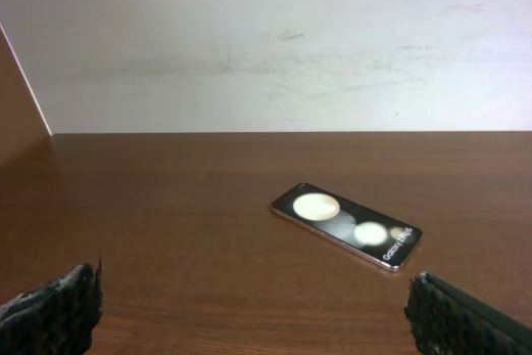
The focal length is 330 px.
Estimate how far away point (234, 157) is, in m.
0.561
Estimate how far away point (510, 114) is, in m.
0.552
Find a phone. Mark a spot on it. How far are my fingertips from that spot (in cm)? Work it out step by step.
Where the fingertips would meet: pixel (257, 288), depth ≈ 9.5 cm
Phone: pixel (379, 237), depth ≈ 35.5 cm
Forward = object depth - fingertip depth = 35.5 - 9.5 = 26.0 cm
Right of the fingertips ≈ 12.7 cm
Down from the fingertips ≈ 3.7 cm
Total distance = √(forward² + right² + down²) = √(26.0² + 12.7² + 3.7²) = 29.2 cm
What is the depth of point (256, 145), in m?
0.590
